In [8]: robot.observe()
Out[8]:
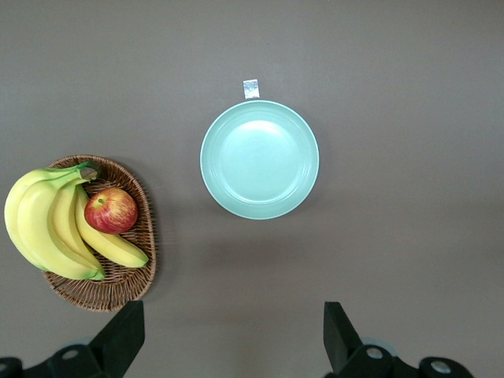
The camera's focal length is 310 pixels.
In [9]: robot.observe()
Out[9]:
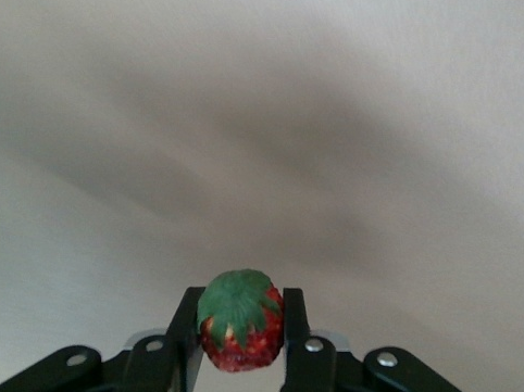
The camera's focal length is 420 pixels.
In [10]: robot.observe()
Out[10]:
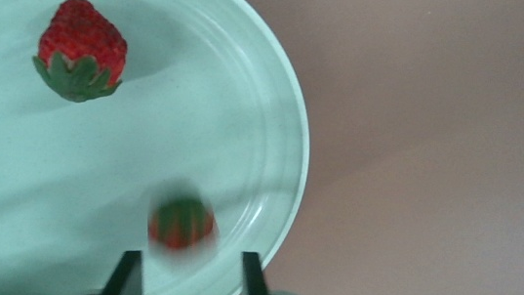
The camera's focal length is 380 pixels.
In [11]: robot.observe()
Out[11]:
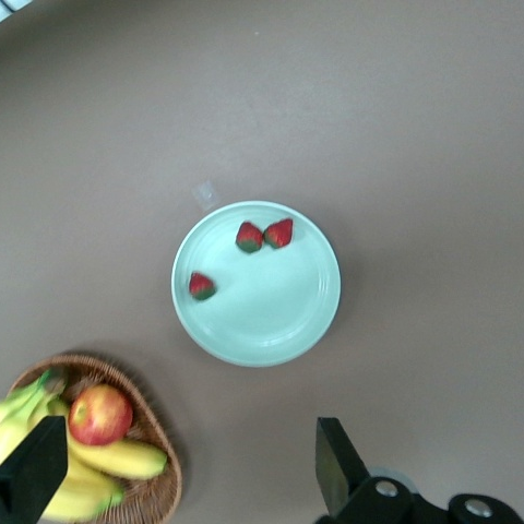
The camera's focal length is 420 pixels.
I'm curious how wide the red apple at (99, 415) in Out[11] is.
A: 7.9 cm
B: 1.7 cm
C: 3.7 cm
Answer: A: 7.9 cm
